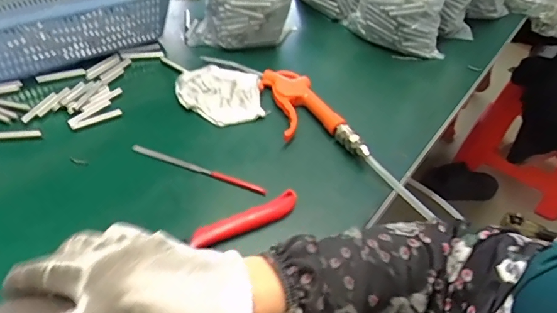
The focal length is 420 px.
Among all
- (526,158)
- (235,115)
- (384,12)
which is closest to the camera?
(235,115)

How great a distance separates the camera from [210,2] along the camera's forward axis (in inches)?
24.61

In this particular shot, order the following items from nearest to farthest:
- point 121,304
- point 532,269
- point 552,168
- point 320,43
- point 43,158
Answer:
point 121,304, point 532,269, point 43,158, point 320,43, point 552,168

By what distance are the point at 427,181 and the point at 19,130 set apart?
1.42 metres

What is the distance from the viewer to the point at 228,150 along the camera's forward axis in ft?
1.61

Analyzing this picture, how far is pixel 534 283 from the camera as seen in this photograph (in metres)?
0.26

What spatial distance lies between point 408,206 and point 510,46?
126.6 centimetres

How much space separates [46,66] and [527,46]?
4.837 ft

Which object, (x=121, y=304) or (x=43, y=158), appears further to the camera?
(x=43, y=158)

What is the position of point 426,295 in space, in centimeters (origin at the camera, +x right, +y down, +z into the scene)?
(10.3, 9.7, 29.4)

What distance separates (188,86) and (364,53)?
0.35 meters

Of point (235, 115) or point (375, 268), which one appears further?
point (235, 115)

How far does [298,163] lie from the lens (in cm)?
50.9

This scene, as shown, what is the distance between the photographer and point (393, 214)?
1.619ft

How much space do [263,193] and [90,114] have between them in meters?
0.24

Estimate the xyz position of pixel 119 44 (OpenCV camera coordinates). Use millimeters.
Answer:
(-225, -158, 595)

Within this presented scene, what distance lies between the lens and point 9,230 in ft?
1.31

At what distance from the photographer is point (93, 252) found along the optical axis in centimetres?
25.5

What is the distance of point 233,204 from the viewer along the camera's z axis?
447mm

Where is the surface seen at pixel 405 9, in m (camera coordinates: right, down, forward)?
(0.197, -0.227, 0.651)

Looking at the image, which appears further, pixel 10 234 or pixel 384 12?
pixel 384 12

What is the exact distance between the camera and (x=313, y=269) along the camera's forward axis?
27.2 centimetres

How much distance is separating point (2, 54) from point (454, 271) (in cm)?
55.1
